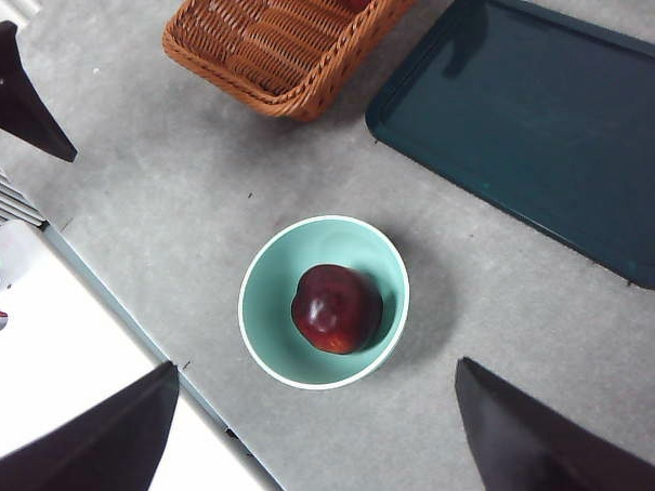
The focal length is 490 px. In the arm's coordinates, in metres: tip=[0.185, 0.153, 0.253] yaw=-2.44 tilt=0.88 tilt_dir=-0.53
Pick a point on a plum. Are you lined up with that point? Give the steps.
Plum: pixel (336, 308)
Where the gripper would land if lowered straight down: (446, 445)
Offset right in the image ≈ -0.053 m
Offset up in the image ≈ 0.079 m
Image right, in the arm's axes = (cos(yaw), sin(yaw)) = (cos(-2.44), sin(-2.44)) = (-0.764, -0.645)
Image up, in the arm's axes = (-sin(yaw), cos(yaw)) = (0.645, -0.764)
Move = offset right × image right + offset up × image up = -0.053 × (-0.764, -0.645) + 0.079 × (0.645, -0.764) = (0.091, -0.026) m
New position = tip + move = (0.185, 0.153) + (0.091, -0.026) = (0.276, 0.127) m
Length of the move = √(0.091² + (-0.026)²) = 0.095 m
Lined up (within 0.02 m)? 0.095 ≥ 0.02, so no
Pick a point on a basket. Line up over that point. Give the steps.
Basket: pixel (277, 49)
Where the gripper would land if lowered straight down: (446, 445)
Offset right in the image ≈ -0.118 m
Offset up in the image ≈ 0.362 m
Image right, in the arm's axes = (cos(yaw), sin(yaw)) = (cos(-2.44), sin(-2.44)) = (-0.764, -0.645)
Image up, in the arm's axes = (-sin(yaw), cos(yaw)) = (0.645, -0.764)
Move = offset right × image right + offset up × image up = -0.118 × (-0.764, -0.645) + 0.362 × (0.645, -0.764) = (0.324, -0.200) m
New position = tip + move = (0.185, 0.153) + (0.324, -0.200) = (0.509, -0.047) m
Length of the move = √(0.324² + (-0.200)²) = 0.381 m
Lined up before the move (within 0.02 m)? 0.381 ≥ 0.02, so no
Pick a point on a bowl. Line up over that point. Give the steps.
Bowl: pixel (271, 281)
Where the gripper would land if lowered straight down: (446, 445)
Offset right in the image ≈ -0.107 m
Offset up in the image ≈ 0.110 m
Image right, in the arm's axes = (cos(yaw), sin(yaw)) = (cos(-2.44), sin(-2.44)) = (-0.764, -0.645)
Image up, in the arm's axes = (-sin(yaw), cos(yaw)) = (0.645, -0.764)
Move = offset right × image right + offset up × image up = -0.107 × (-0.764, -0.645) + 0.110 × (0.645, -0.764) = (0.153, -0.015) m
New position = tip + move = (0.185, 0.153) + (0.153, -0.015) = (0.338, 0.138) m
Length of the move = √(0.153² + (-0.015)²) = 0.154 m
Lined up before the move (within 0.02 m)? 0.154 ≥ 0.02, so no
